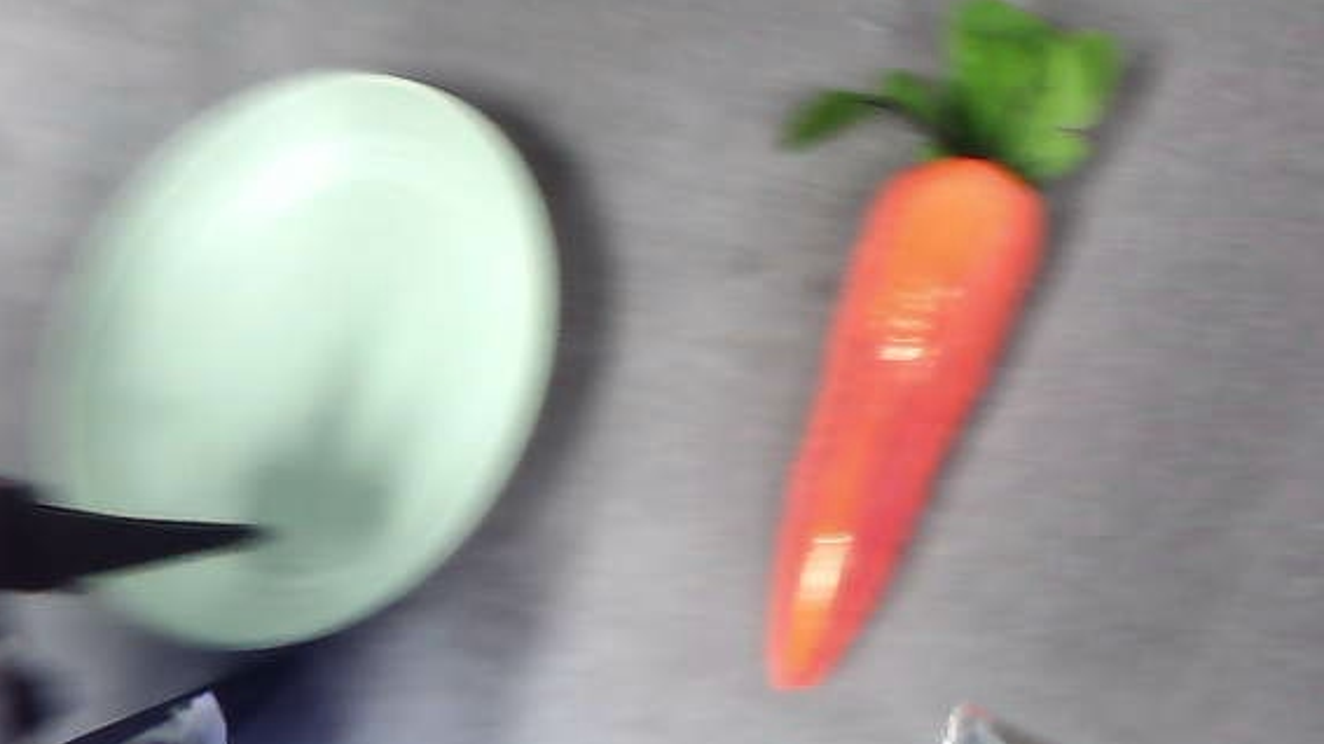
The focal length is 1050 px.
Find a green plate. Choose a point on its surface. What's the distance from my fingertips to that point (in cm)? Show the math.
Where the fingertips would meet: pixel (593, 736), depth ≈ 13.4 cm
Green plate: pixel (302, 347), depth ≈ 37.9 cm
Forward = object depth − fingertip depth = 37.9 − 13.4 = 24.5 cm
Right of the fingertips ≈ -10.4 cm
Down from the fingertips ≈ -9.2 cm
Distance = √(forward² + right² + down²) = √(24.5² + (-10.4)² + (-9.2)²) = 28.2 cm
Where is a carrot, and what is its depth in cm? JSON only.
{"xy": [946, 256], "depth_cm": 26.0}
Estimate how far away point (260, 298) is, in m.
0.392
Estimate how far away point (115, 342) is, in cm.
41.7
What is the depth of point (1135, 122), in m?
0.284
